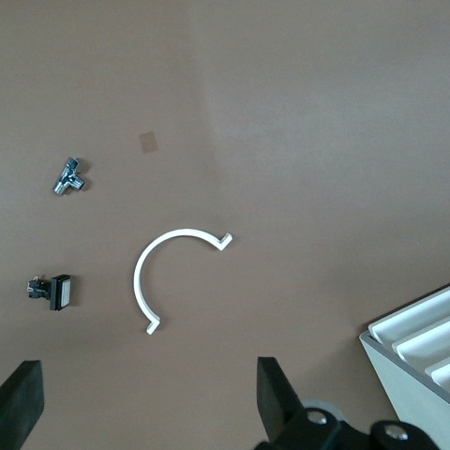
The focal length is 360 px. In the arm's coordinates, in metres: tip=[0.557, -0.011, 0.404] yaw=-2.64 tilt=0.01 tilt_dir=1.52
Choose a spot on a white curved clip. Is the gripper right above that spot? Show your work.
White curved clip: pixel (220, 244)
Spot straight below the gripper: (169, 244)
Offset right in the picture ≈ 0.078 m
Offset up in the picture ≈ 0.001 m
Picture right, in the arm's axes = (cos(yaw), sin(yaw)) = (cos(-2.64), sin(-2.64)) = (-0.877, -0.481)
Picture up, in the arm's axes = (-sin(yaw), cos(yaw)) = (0.481, -0.877)
Move = offset right × picture right + offset up × picture up = 0.078 × (-0.877, -0.481) + 0.001 × (0.481, -0.877) = (-0.068, -0.038) m
Goal = tip + move = (0.557, -0.011) + (-0.068, -0.038) = (0.489, -0.049) m
Length of the move = √((-0.068)² + (-0.038)²) = 0.078 m
Lined up (within 0.02 m)? 0.078 ≥ 0.02, so no
